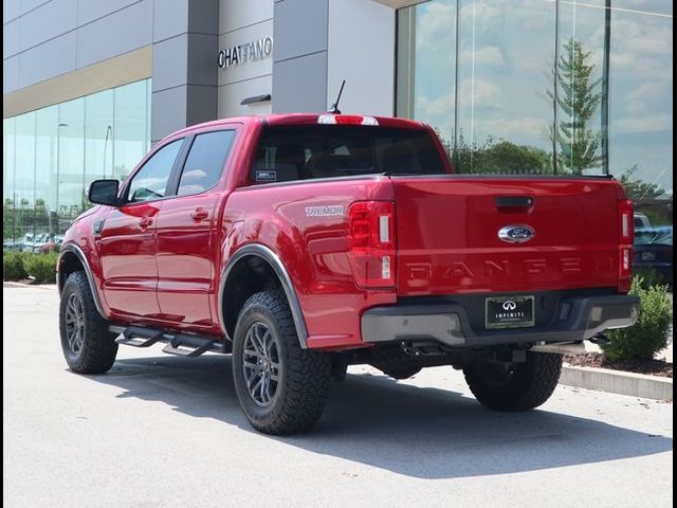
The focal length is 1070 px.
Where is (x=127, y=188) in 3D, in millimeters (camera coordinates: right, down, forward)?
(-1777, -548, 9047)

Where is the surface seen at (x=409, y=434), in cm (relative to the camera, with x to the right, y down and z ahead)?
(46, 117, 695)

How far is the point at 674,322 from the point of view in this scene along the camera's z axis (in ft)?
30.0

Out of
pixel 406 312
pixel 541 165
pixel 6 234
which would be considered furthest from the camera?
pixel 6 234

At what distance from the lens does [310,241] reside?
20.8 feet

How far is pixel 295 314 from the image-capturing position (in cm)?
643

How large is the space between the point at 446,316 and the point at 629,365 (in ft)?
11.8

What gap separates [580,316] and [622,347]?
2777 millimetres

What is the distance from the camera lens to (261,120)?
759cm

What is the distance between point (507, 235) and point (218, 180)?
2.31 metres

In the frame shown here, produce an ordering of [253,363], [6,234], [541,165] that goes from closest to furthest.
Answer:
[253,363]
[541,165]
[6,234]

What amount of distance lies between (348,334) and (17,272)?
2278 centimetres

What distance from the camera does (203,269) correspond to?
24.9 feet

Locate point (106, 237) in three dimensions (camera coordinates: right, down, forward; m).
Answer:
(-1.96, -0.14, 9.08)

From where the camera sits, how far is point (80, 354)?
31.0 feet

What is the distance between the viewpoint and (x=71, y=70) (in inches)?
1103

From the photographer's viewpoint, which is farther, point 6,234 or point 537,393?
point 6,234

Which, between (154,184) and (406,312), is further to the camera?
(154,184)

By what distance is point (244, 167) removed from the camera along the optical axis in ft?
24.5

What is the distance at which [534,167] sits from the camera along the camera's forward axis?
15.2 meters

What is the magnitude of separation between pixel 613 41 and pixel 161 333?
8.80 m

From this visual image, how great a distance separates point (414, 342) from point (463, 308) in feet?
1.13

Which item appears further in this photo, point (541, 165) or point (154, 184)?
point (541, 165)
